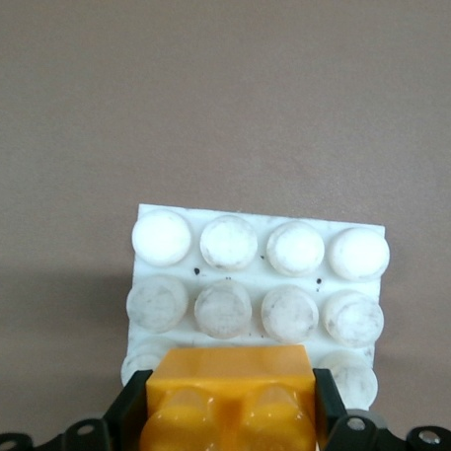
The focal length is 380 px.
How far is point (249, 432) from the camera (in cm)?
12.4
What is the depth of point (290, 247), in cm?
17.9
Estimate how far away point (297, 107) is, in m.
0.200
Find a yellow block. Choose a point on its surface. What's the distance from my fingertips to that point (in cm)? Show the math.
Where the fingertips would meet: pixel (233, 385), depth ≈ 16.4 cm
Yellow block: pixel (227, 402), depth ≈ 13.7 cm
Ahead = object depth - fingertip depth = 13.7 - 16.4 = -2.7 cm
Right of the fingertips ≈ -0.1 cm
Down from the fingertips ≈ -0.4 cm
Total distance = √(ahead² + right² + down²) = √((-2.7)² + (-0.1)² + (-0.4)²) = 2.7 cm
